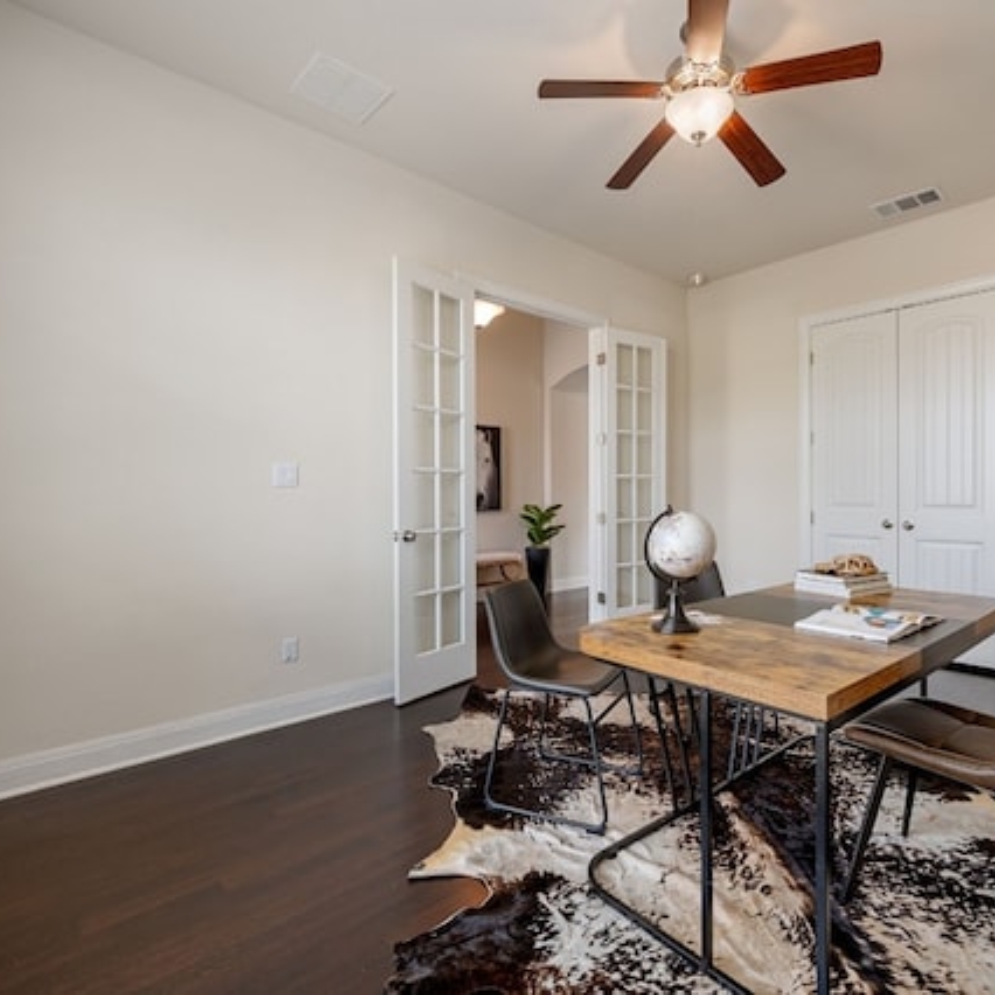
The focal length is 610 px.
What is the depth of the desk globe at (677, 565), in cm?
166.3
